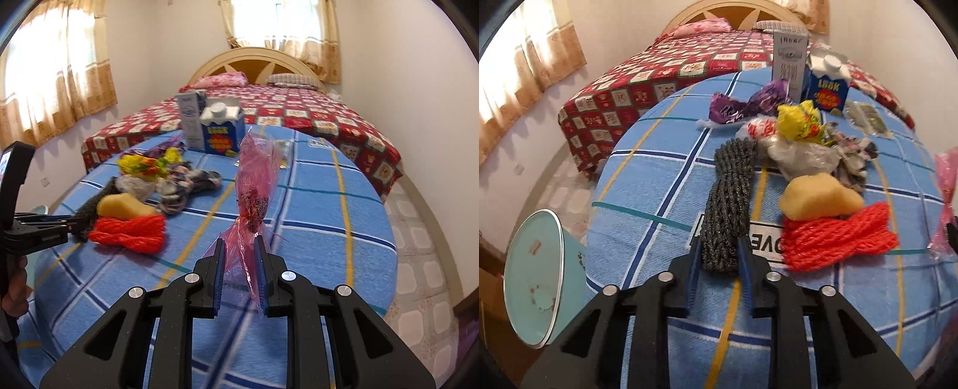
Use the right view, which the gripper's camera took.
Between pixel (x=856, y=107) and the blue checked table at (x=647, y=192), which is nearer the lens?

blue checked table at (x=647, y=192)

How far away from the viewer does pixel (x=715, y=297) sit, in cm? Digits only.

11.5

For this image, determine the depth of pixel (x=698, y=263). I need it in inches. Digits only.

3.8

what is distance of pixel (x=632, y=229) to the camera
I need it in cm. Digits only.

14.8

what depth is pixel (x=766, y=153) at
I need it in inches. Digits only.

6.9

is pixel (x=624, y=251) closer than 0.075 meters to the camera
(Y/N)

N

